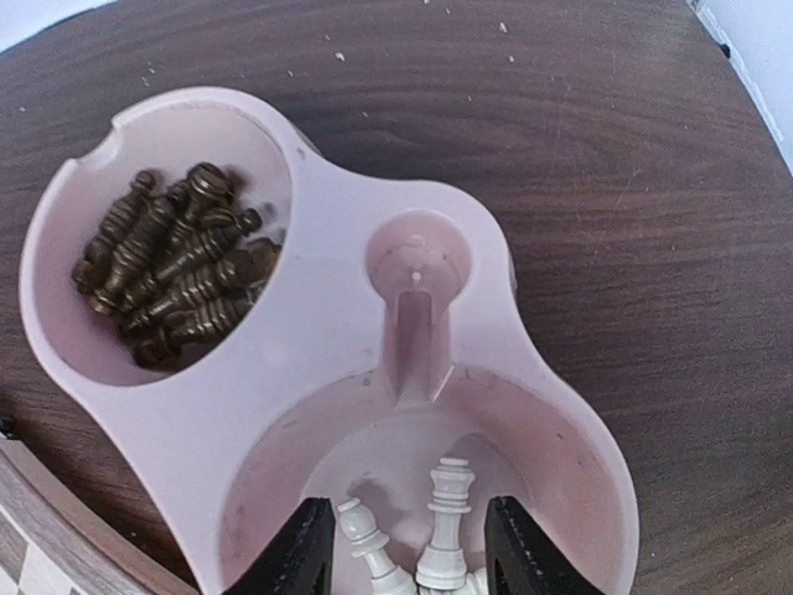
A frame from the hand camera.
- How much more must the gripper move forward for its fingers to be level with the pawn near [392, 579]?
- 11 millimetres or so.
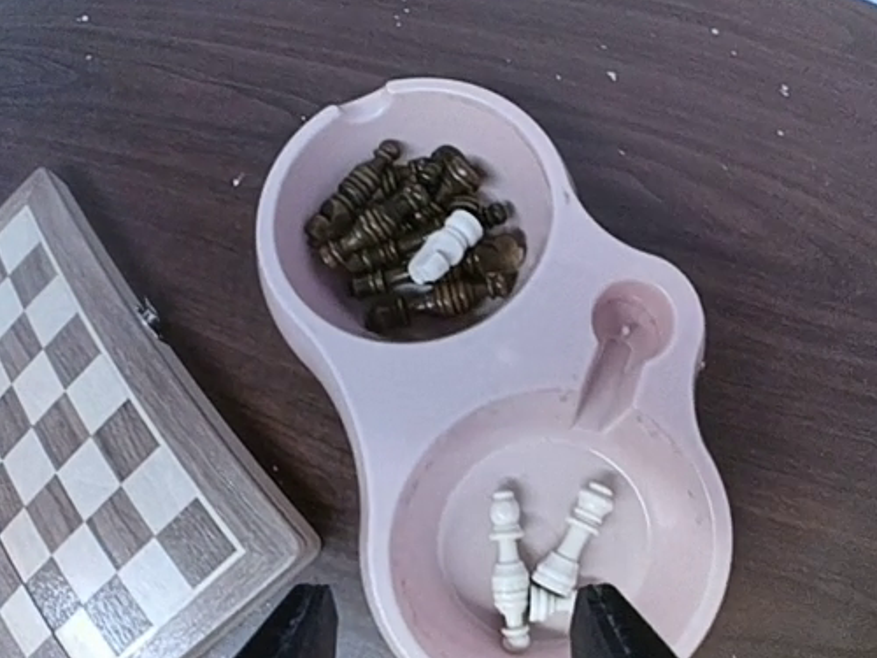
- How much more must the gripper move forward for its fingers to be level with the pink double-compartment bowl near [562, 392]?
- 125 millimetres or so.
